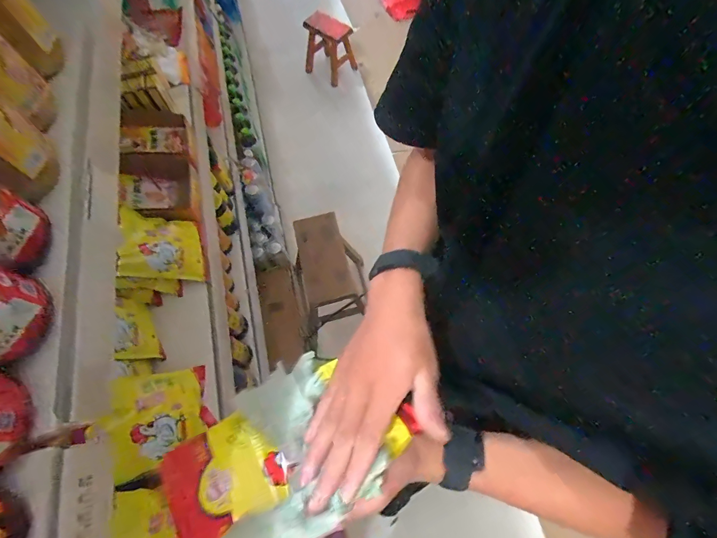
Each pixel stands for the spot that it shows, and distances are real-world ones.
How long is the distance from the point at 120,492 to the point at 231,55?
203.2 cm

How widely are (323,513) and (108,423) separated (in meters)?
0.403

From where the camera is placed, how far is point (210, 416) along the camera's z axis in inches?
24.03

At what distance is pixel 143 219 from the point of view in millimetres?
680

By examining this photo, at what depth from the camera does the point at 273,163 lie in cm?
144.7

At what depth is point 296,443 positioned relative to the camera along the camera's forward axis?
0.287 meters

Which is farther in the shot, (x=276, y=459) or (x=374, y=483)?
(x=276, y=459)

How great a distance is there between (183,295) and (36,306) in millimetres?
440

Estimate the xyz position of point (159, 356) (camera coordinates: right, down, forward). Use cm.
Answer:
(-36.7, 16.1, 64.0)

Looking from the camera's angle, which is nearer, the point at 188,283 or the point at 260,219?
the point at 188,283

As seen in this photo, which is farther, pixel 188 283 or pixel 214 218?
pixel 214 218

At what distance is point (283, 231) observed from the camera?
1.464 m

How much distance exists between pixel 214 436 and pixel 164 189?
2.512ft

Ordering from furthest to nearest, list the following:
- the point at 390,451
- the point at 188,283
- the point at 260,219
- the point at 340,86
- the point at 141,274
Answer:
1. the point at 340,86
2. the point at 260,219
3. the point at 188,283
4. the point at 141,274
5. the point at 390,451

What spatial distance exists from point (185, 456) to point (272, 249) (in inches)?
40.34

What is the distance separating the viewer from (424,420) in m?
0.256

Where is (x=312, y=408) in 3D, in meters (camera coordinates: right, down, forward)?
(-0.040, 0.120, 0.299)

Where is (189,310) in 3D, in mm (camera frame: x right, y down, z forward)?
(-353, 88, 728)

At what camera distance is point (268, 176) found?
140.3cm

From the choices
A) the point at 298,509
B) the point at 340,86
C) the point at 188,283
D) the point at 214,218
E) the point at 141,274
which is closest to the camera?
the point at 298,509

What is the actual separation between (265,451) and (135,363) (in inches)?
16.83

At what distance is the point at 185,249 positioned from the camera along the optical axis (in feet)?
2.339

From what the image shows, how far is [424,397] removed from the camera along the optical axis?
0.266m
